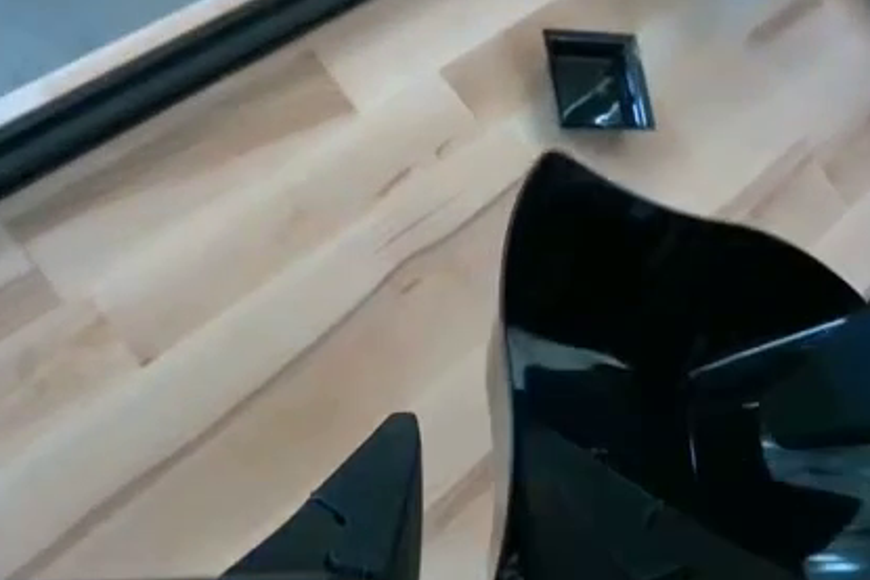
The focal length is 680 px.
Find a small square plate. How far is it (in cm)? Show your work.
Pixel: (596, 82)
Edges: (598, 32), (598, 128)
Apparent span = 128 - 32 = 96 px
Actual span ≈ 5.8 cm
Distance = focal length * actual span / apparent span = 680 * 5.8 / 96 = 41.1 cm
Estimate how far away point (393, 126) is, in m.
0.36
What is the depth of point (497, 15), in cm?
39.5
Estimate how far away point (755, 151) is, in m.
0.43
